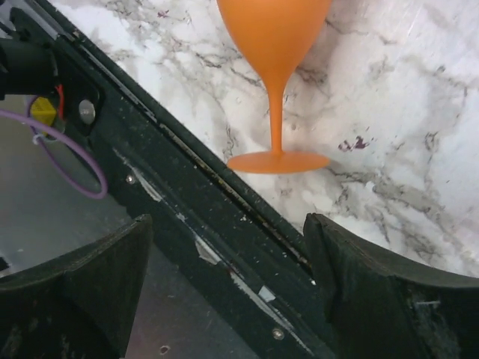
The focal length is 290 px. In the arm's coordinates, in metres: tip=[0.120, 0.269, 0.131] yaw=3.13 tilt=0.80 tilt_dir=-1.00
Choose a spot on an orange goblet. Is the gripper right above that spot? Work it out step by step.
Orange goblet: pixel (273, 31)
Spot straight below the gripper: (304, 176)
Gap right in the image ≈ -0.001 m
Gap up in the image ≈ 0.100 m
Image right, in the arm's axes = (cos(yaw), sin(yaw)) = (cos(3.13), sin(3.13)) = (-1.000, 0.012)
Image up, in the arm's axes = (-sin(yaw), cos(yaw)) = (-0.012, -1.000)
Move = gap right * image right + gap up * image up = -0.001 * (-1.000, 0.012) + 0.100 * (-0.012, -1.000) = (0.000, -0.100) m
Target = tip + move = (0.120, 0.269) + (0.000, -0.100) = (0.120, 0.169) m
Distance to move = sqrt(0.000^2 + (-0.100)^2) = 0.100 m
Lined up (within 0.02 m)? 0.100 >= 0.02, so no
